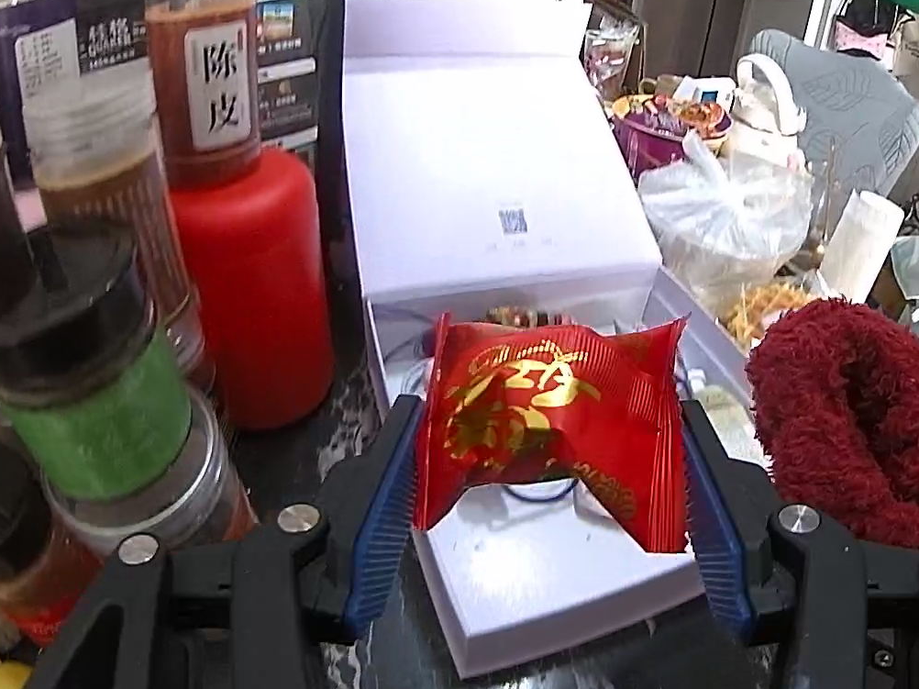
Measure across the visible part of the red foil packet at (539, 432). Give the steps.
Actual span ≈ 5.1 cm
Edges: (419, 430), (681, 436)
Span in the image = √((681 − 419)² + (436 − 430)²) = 262 px
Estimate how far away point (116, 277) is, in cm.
13.0
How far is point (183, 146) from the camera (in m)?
0.23
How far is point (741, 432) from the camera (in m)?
0.32
